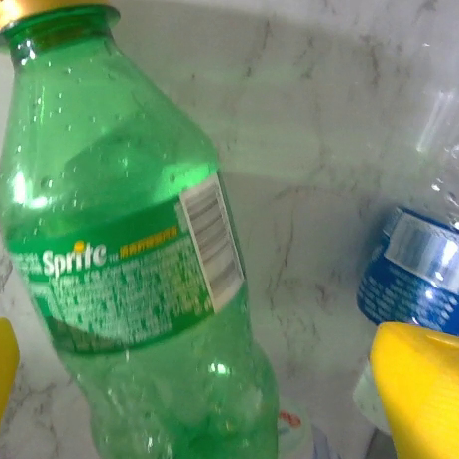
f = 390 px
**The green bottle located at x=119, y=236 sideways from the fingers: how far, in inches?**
Left 0.6 in.

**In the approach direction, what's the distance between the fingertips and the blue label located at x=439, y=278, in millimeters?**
38 mm.

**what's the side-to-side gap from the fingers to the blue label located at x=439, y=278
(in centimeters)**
Right 8.4 cm.

